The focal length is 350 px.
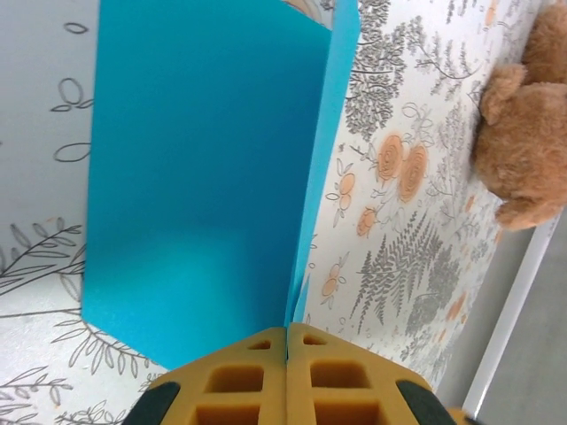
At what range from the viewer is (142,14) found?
0.081 meters

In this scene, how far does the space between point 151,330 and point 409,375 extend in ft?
0.254

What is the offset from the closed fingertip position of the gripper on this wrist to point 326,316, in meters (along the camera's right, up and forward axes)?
(0.026, -0.027, 0.115)

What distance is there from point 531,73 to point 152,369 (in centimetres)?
40.4

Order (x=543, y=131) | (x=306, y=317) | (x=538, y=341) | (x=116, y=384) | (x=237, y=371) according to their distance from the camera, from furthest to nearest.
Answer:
(x=538, y=341) > (x=543, y=131) > (x=306, y=317) > (x=116, y=384) > (x=237, y=371)

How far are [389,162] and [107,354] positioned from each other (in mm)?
169

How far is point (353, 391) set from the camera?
0.060m

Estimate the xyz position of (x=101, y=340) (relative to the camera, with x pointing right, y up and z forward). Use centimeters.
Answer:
(-5.4, -3.9, 10.5)

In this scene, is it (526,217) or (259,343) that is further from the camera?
(526,217)

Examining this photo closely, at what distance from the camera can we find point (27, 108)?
0.075 m

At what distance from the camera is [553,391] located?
0.588 metres

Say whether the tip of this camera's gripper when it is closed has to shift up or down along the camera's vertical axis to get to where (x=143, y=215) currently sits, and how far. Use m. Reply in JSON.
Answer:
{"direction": "up", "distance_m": 0.034}

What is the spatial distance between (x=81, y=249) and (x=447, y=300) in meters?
0.451

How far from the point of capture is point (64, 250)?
0.089 meters

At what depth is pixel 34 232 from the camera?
0.272 feet

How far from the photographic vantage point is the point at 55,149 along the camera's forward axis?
0.265ft

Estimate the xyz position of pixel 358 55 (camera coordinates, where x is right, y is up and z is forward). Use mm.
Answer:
(34, 69, 152)

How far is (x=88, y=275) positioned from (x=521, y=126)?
0.310m

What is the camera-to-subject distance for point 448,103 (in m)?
0.242

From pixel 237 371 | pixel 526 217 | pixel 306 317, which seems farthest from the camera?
pixel 526 217

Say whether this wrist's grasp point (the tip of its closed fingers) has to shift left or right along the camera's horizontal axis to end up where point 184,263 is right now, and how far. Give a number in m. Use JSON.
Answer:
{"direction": "left", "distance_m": 0.030}

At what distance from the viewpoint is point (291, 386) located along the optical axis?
2.42 inches

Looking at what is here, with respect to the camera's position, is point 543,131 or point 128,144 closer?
point 128,144

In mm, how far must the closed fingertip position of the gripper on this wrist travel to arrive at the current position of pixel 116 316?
51

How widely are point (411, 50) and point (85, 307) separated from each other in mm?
188

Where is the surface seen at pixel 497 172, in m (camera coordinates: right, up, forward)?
(0.182, 0.034, 0.289)
